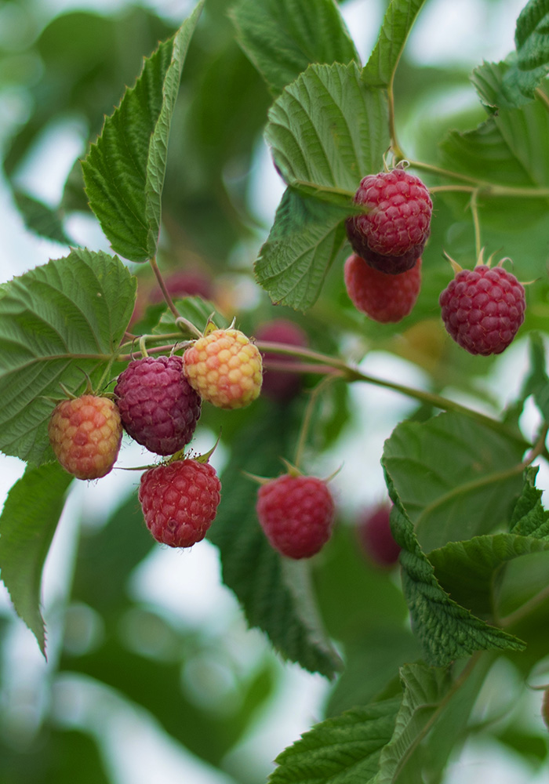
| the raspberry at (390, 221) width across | 0.018 metres. |
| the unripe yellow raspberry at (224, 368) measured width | 0.017 metres. |
